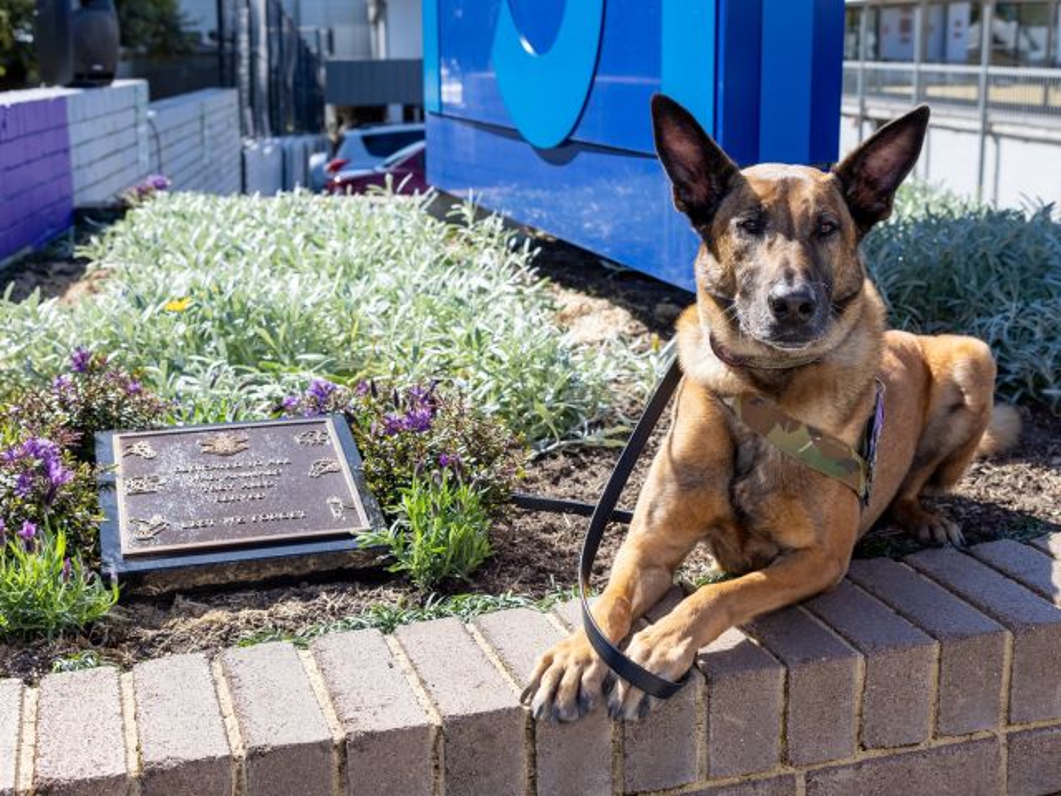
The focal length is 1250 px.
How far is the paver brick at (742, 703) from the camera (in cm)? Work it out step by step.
Endpoints: (735, 629), (747, 774)
Actual size ≈ 30.7 cm
Size in pixels = √((747 − 735)² + (774 − 629)²) = 145 px
Depth = focal length × actual size / size in pixels = 1250 × 30.7 / 145 = 264.7 cm
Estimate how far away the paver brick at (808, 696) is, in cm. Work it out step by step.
Endpoints: (792, 607), (839, 759)
Actual size ≈ 34.2 cm
Size in pixels = √((839 − 792)² + (759 − 607)²) = 159 px
Depth = focal length × actual size / size in pixels = 1250 × 34.2 / 159 = 268.9 cm
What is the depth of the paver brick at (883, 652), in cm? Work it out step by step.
Endpoints: (846, 581), (912, 745)
Actual size ≈ 39.0 cm
Size in pixels = √((912 − 846)² + (745 − 581)²) = 177 px
Depth = focal length × actual size / size in pixels = 1250 × 39.0 / 177 = 275.4 cm
